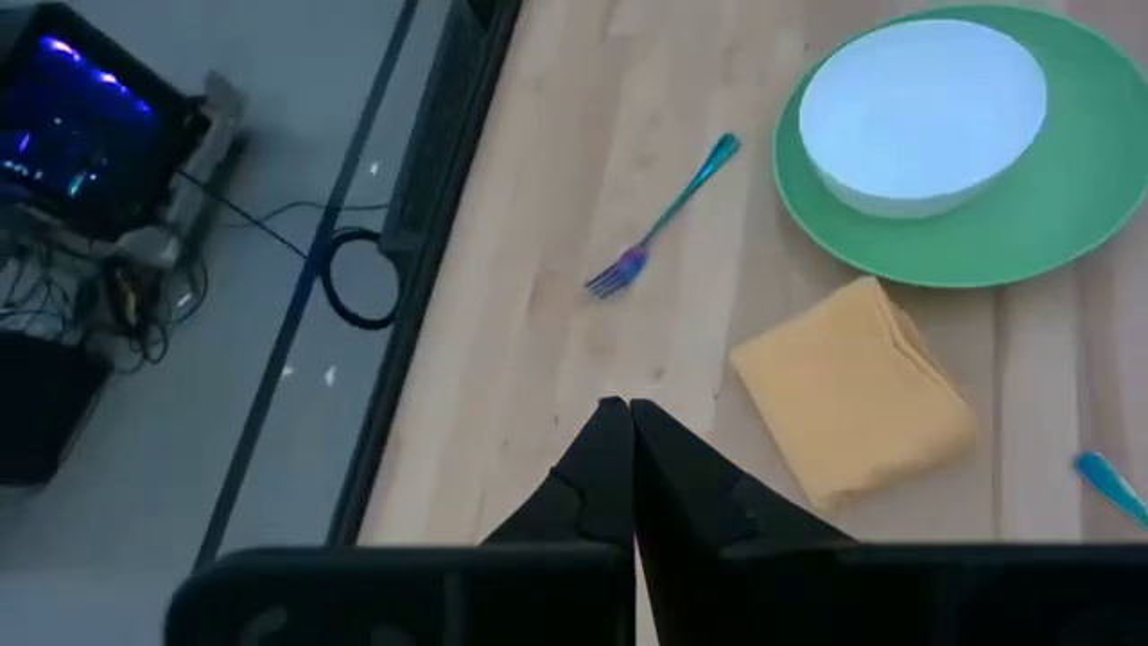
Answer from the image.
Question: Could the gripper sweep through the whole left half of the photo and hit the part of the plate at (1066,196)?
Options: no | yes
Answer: no

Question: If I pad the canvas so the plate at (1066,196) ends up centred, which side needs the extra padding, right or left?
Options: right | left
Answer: right

